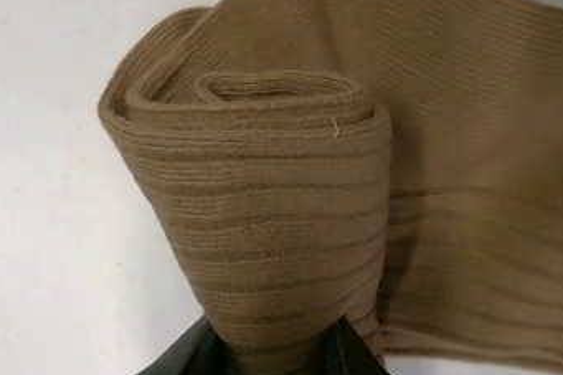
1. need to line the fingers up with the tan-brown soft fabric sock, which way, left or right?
Right
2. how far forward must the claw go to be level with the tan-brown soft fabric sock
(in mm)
About 34 mm
